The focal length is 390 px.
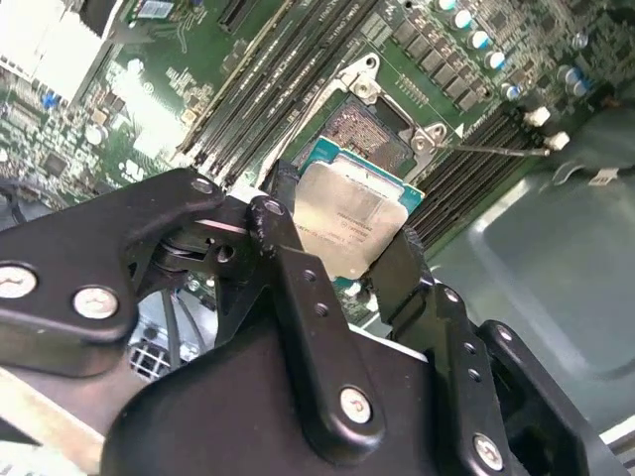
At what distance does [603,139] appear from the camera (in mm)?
213

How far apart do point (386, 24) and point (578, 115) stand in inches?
5.02

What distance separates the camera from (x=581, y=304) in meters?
0.172

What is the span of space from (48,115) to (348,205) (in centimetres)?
18.5

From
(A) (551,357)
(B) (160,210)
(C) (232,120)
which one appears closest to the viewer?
(B) (160,210)

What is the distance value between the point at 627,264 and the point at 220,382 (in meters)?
0.182

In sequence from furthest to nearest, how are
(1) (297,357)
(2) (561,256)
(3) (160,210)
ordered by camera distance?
(2) (561,256) → (3) (160,210) → (1) (297,357)

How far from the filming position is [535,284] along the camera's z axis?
198mm

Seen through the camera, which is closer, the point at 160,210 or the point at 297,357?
the point at 297,357

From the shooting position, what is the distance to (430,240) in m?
0.261

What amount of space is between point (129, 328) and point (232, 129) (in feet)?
0.578

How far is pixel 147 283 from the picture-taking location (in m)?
0.096

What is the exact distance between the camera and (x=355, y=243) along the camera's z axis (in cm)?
15.3

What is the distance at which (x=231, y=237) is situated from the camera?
0.107 metres

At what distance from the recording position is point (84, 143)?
224 millimetres

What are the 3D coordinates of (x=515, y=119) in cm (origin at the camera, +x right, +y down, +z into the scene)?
(11.2, -6.5, 21.9)

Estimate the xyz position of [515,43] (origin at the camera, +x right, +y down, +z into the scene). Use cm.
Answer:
(10.7, -10.3, 20.8)

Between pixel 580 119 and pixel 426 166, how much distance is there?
95 millimetres

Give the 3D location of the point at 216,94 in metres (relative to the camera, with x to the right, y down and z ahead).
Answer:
(-0.054, -0.076, 0.213)

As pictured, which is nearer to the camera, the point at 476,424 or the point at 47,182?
the point at 476,424

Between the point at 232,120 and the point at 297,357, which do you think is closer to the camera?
the point at 297,357

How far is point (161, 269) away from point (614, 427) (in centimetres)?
15.0

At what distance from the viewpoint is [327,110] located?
0.220 meters
